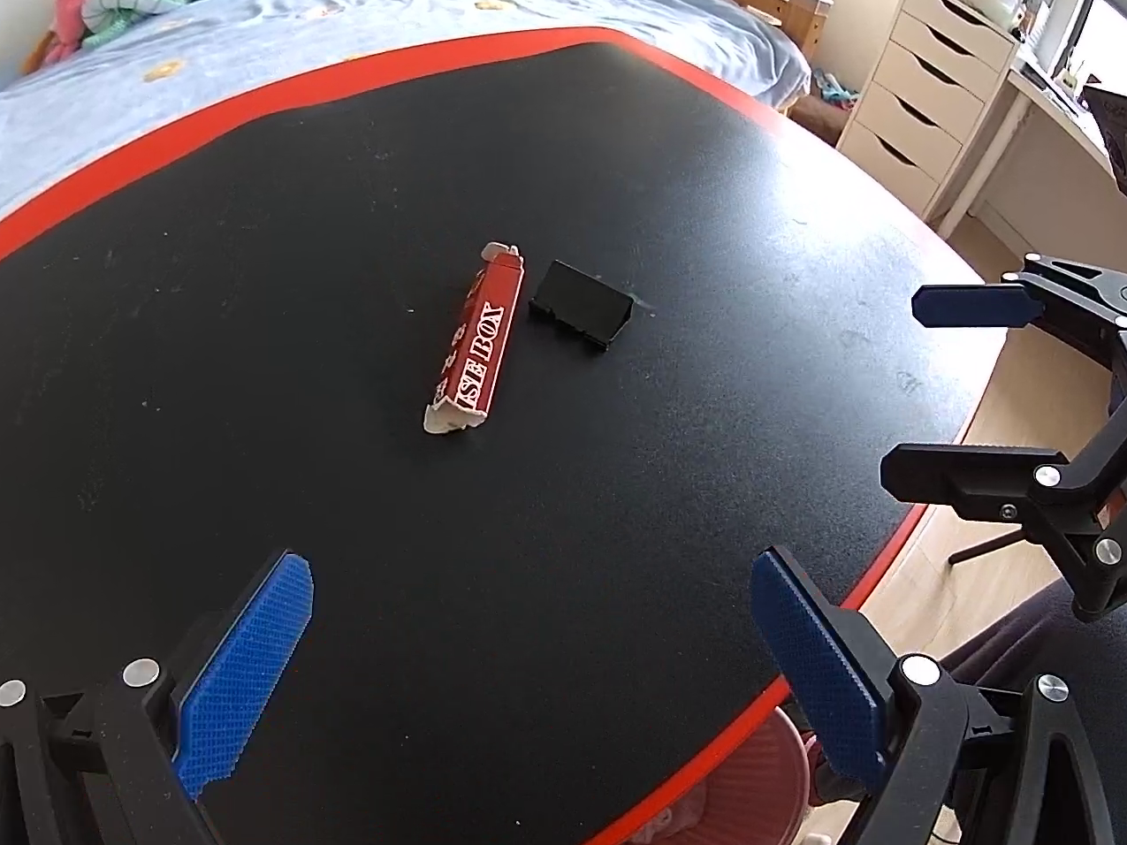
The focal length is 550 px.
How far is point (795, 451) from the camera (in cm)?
21.4
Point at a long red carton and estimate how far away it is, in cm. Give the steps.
Location: (478, 351)
Edge pixels: (454, 333), (505, 351)
Size in the image = sqrt((505 - 454)**2 + (351 - 333)**2) = 54 px
Physical size ~ 2.1 cm
Distance = focal length * physical size / size in the image = 550 * 2.1 / 54 = 21.4 cm
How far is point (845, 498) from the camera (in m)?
0.203
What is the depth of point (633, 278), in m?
0.260
